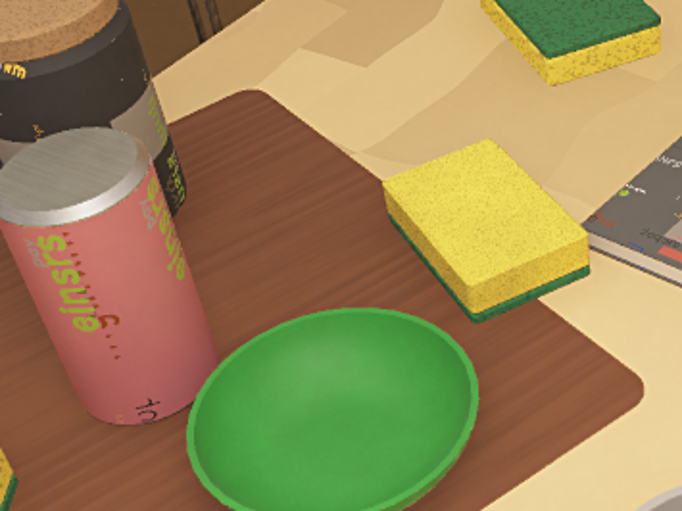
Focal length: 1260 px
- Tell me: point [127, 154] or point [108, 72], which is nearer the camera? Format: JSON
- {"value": "point [127, 154]"}
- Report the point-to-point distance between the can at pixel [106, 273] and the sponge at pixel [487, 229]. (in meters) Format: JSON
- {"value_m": 0.182}
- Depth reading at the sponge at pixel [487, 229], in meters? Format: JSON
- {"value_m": 0.594}
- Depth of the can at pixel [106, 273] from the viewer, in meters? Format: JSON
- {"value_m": 0.517}
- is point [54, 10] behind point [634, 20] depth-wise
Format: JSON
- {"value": false}
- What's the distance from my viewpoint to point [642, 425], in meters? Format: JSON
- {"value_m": 0.518}
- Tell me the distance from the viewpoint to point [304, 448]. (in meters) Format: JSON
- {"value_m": 0.539}
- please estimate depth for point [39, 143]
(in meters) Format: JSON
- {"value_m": 0.541}
